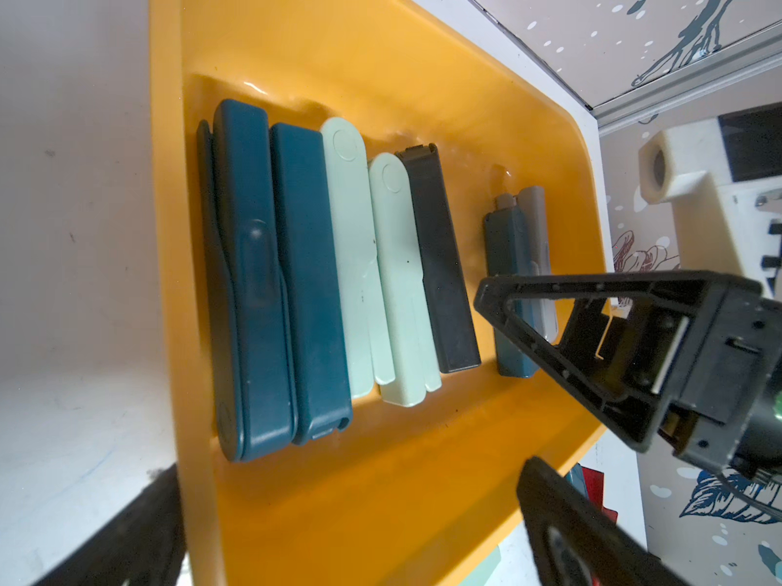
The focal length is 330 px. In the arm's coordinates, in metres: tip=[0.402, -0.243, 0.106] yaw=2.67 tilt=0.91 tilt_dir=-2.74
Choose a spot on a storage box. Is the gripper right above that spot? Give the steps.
Storage box: pixel (386, 503)
Spot straight below the gripper: (275, 436)
Gap right in the image ≈ 0.068 m
Gap up in the image ≈ -0.041 m
Image right, in the arm's axes = (cos(yaw), sin(yaw)) = (cos(2.67), sin(2.67)) = (-0.891, 0.454)
Image up, in the arm's axes = (-sin(yaw), cos(yaw)) = (-0.454, -0.891)
Move = gap right × image right + gap up × image up = 0.068 × (-0.891, 0.454) + (-0.041) × (-0.454, -0.891) = (-0.042, 0.067) m
New position = tip + move = (0.402, -0.243) + (-0.042, 0.067) = (0.360, -0.176) m
Distance to move = √((-0.042)² + 0.067²) = 0.079 m
Lined up (within 0.02 m)? 0.079 ≥ 0.02, so no
